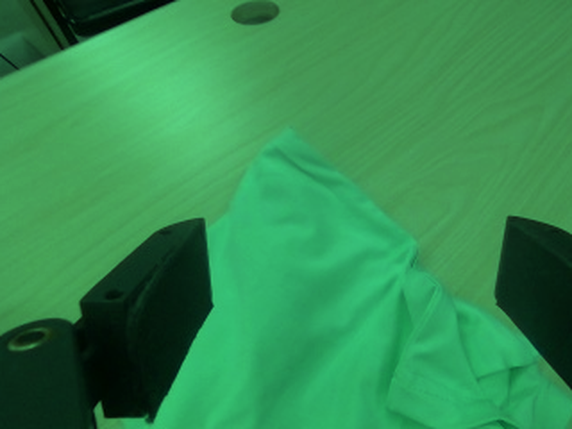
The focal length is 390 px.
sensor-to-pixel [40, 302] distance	230 millimetres
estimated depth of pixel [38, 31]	1289 millimetres
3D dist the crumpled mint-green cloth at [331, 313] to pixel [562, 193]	170 millimetres
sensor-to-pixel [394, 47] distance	336 millimetres
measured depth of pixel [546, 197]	231 millimetres
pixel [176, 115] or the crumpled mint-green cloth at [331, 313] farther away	pixel [176, 115]
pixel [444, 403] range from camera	154 millimetres
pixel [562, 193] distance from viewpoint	231 millimetres
